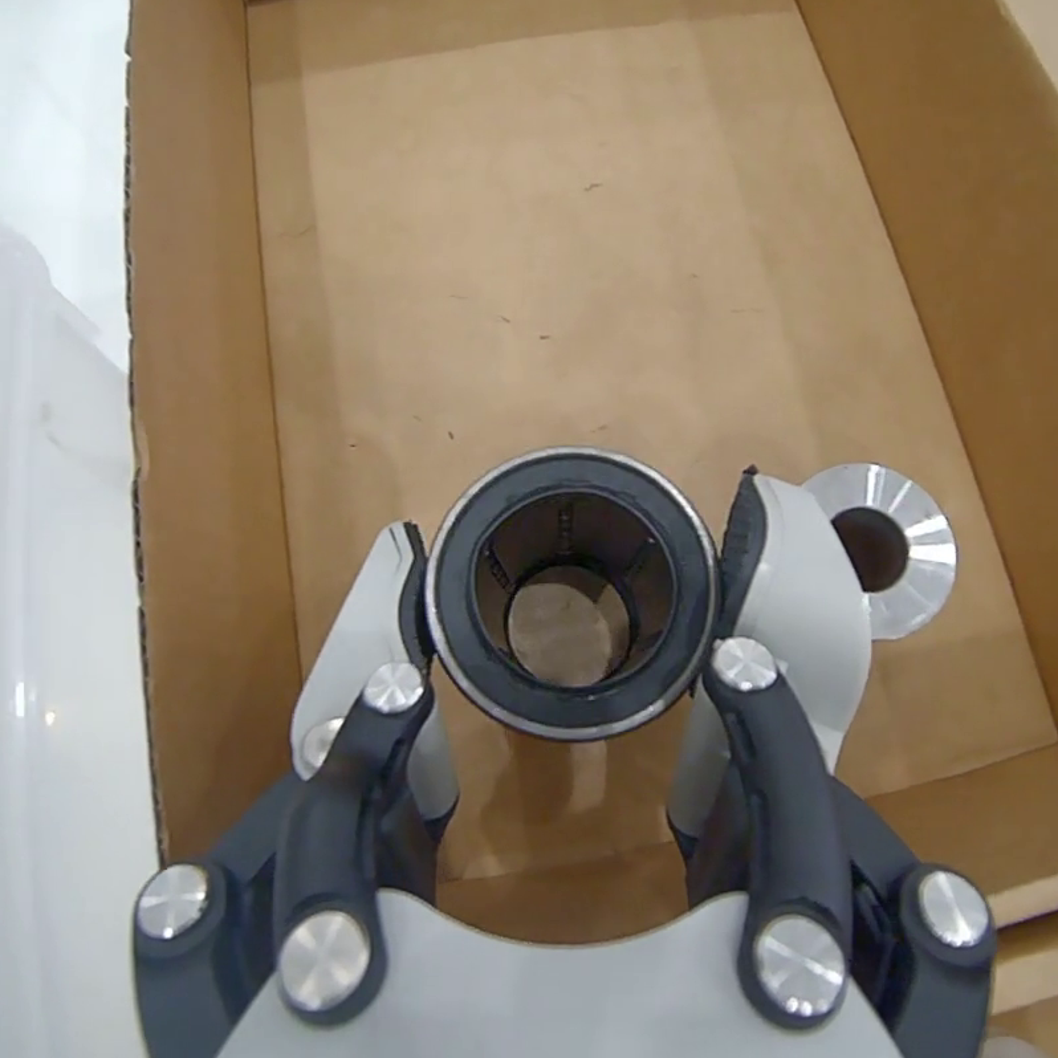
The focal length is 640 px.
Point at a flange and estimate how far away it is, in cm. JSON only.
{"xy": [918, 548], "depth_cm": 13.2}
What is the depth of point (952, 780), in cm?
16.5
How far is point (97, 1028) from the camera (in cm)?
15.4
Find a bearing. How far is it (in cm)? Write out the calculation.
Position in the image: (504, 687)
Opposite edges: (572, 448), (572, 741)
Apparent size = 741 - 448 = 293 px
Actual size ≈ 5.0 cm
Depth = focal length × actual size / apparent size = 640 × 5.0 / 293 = 10.9 cm
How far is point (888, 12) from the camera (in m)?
0.187
